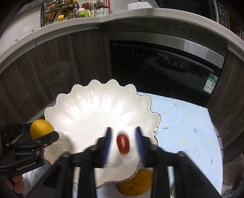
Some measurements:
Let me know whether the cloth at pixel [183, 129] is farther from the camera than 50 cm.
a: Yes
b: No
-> b
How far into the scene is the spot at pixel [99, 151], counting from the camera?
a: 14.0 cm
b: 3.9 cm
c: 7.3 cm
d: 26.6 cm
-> c
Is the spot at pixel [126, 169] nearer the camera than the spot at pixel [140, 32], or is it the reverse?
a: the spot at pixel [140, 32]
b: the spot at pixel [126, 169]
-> b
